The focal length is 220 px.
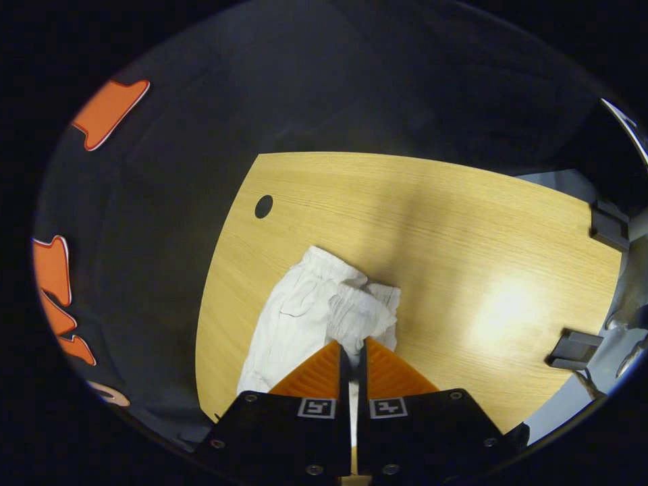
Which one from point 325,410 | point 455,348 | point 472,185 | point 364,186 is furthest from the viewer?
point 364,186

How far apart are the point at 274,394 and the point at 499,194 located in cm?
31.5

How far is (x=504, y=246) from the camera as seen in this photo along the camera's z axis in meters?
0.188

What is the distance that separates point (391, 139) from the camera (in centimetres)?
57.4

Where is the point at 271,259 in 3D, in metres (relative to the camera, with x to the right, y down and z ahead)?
(-0.095, 0.033, 0.376)

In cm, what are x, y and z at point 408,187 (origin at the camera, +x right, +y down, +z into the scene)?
(11.6, -8.8, 27.5)

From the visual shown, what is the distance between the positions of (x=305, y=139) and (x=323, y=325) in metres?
0.514

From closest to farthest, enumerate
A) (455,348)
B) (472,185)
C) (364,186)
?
(455,348) < (472,185) < (364,186)

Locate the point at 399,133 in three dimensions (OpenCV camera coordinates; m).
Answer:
(0.219, -0.386, 0.555)

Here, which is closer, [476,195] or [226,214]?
[476,195]

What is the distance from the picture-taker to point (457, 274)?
213mm

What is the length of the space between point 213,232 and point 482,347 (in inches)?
21.86

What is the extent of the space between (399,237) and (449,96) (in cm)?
60.1

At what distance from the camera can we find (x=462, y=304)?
0.200m

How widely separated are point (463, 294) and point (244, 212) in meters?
0.452

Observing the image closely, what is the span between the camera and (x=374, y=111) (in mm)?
485

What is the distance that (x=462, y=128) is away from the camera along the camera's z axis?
538 mm

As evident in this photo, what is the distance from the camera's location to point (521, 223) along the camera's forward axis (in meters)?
0.179

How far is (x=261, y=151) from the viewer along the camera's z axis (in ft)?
1.683

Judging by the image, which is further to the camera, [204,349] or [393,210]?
[204,349]

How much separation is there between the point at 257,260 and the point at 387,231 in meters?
0.247

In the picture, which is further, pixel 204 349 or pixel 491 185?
pixel 204 349

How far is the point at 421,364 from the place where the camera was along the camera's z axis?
20.2 cm
